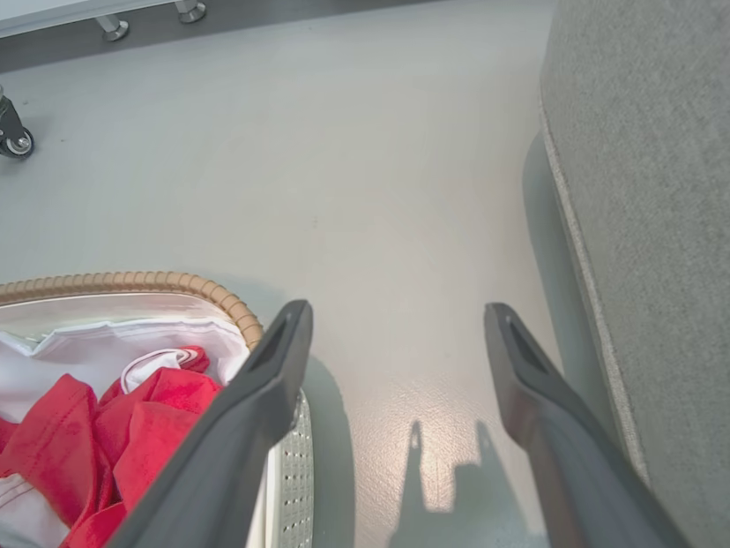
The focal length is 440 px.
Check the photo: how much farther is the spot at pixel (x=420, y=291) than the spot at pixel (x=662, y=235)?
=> approximately 21.5 cm
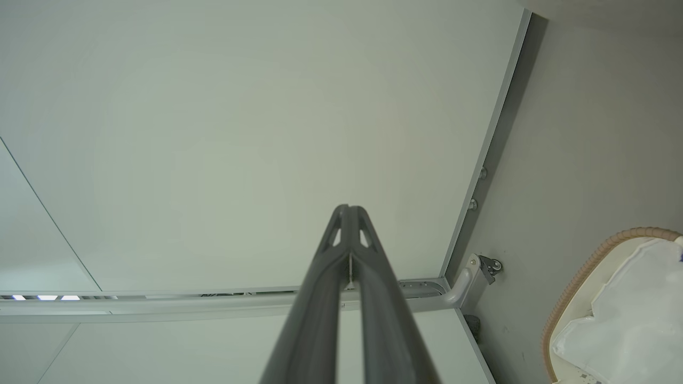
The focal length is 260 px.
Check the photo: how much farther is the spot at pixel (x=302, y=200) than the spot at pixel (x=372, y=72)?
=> approximately 15.6 cm
